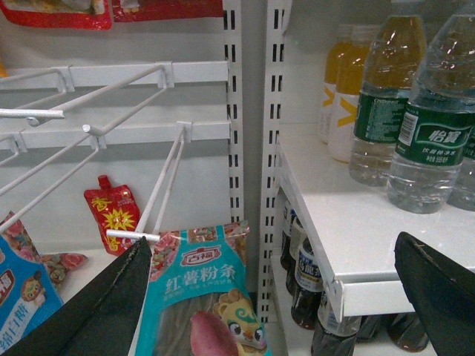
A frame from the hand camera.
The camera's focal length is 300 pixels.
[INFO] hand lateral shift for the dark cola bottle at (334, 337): Right: 4.7 inches.
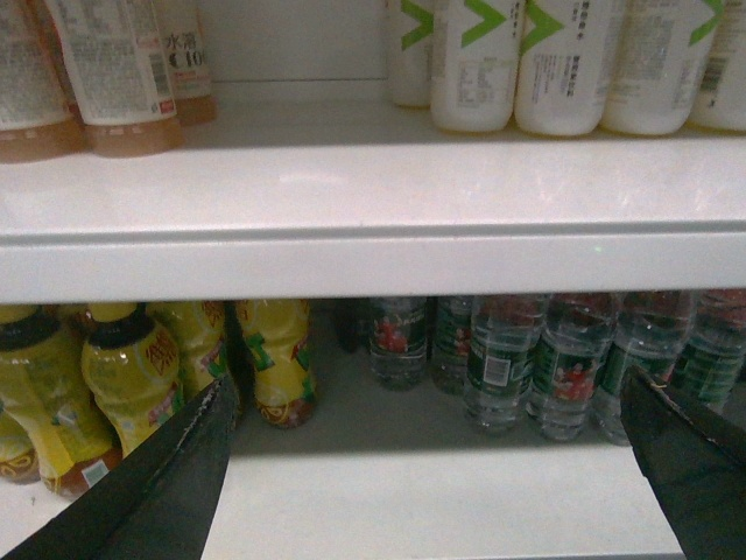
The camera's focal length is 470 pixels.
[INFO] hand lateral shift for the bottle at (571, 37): Right: 4.6 inches.
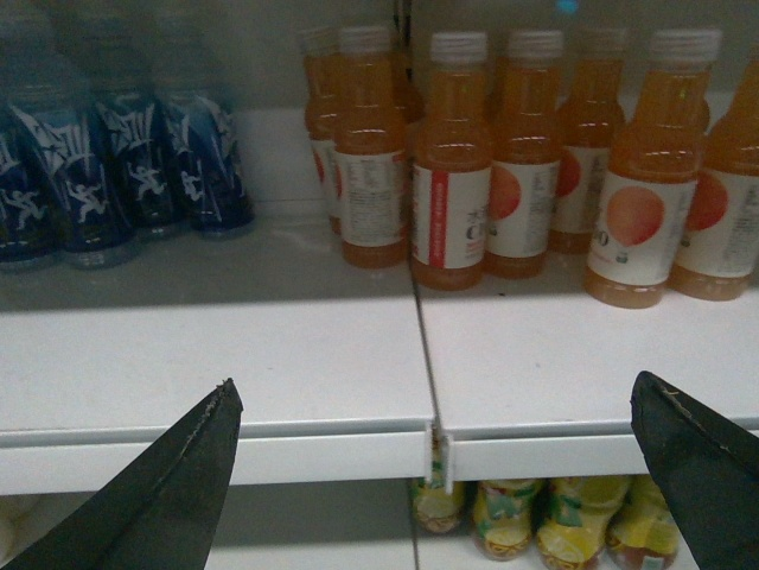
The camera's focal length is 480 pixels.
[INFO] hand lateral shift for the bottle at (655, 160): Right: 7.0 inches.
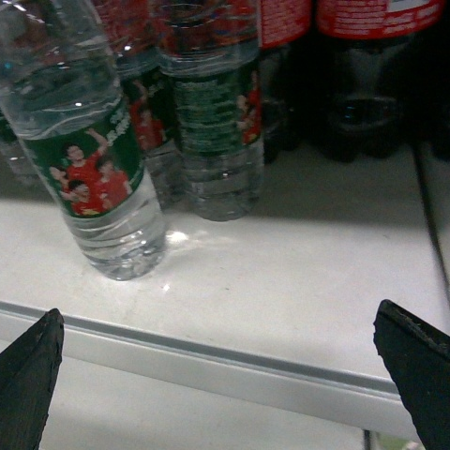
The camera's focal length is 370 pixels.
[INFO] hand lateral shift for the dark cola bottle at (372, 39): Right: 4.4 inches.
